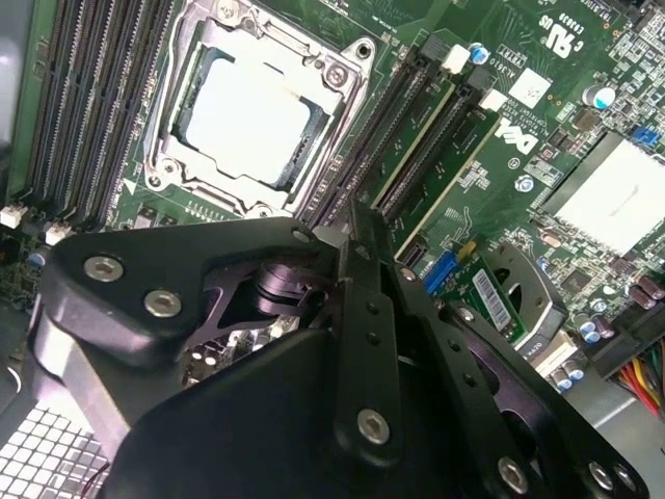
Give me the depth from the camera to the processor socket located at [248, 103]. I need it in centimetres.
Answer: 16.6 centimetres, roughly.
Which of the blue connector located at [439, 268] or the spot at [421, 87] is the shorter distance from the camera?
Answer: The spot at [421, 87] is closest.
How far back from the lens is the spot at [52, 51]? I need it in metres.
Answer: 0.162 metres.
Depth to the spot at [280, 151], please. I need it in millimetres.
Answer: Looks like 176 millimetres.
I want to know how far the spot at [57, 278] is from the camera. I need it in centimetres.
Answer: Estimated at 6.8 centimetres.
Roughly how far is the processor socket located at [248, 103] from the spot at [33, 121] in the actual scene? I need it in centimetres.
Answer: That's roughly 9.7 centimetres.
